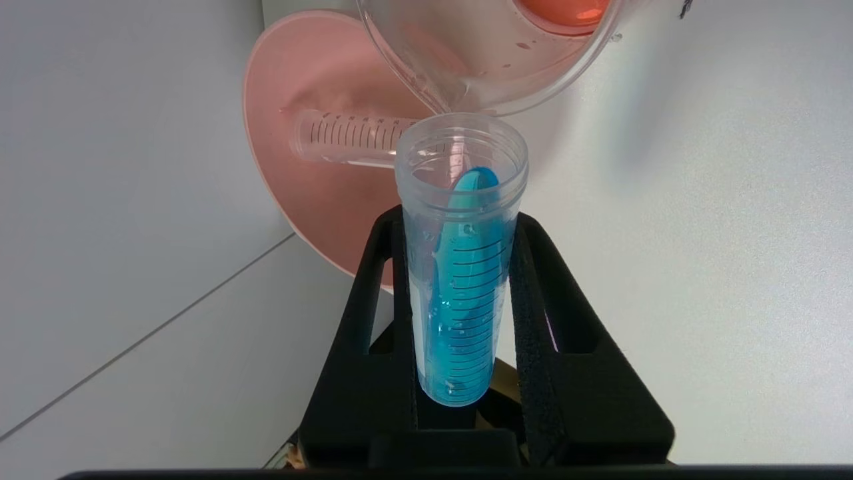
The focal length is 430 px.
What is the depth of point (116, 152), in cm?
25.4
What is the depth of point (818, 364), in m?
0.219
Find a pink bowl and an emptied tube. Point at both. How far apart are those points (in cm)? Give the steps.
Pink bowl: at (318, 69), depth: about 24.0 cm
Emptied tube: at (350, 139), depth: about 24.2 cm
Offset across the image: about 4.3 cm
Depth offset = 24.2 - 24.0 = 0.2 cm
Total distance = sqrt(offset across the image^2 + depth offset^2) = sqrt(4.3^2 + 0.2^2) = 4.3 cm
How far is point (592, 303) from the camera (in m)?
0.277
